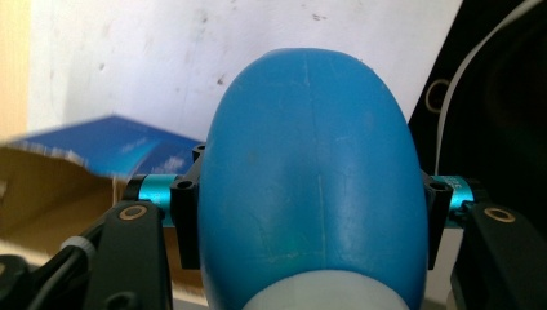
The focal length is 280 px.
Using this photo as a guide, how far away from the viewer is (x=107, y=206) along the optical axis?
0.347 metres

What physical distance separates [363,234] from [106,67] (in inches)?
15.96

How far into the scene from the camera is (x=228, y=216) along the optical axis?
0.225 feet

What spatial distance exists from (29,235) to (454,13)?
0.527 m

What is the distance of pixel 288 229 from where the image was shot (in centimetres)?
6.5

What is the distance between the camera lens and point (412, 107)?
376mm

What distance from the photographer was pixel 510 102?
381mm

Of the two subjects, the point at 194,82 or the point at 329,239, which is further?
the point at 194,82

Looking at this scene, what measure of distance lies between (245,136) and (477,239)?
6.3cm

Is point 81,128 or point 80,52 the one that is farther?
point 80,52

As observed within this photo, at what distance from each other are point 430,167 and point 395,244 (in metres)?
0.502

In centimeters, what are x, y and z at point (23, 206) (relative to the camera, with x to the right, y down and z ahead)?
(-24.4, 5.0, 27.1)

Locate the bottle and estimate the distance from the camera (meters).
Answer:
(308,168), 0.069 meters

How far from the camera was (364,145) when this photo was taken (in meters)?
0.072

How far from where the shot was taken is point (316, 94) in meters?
0.077

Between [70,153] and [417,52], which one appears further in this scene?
[417,52]

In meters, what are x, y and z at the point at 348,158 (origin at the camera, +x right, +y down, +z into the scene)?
(0.019, 0.001, 0.070)

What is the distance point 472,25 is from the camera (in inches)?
16.97
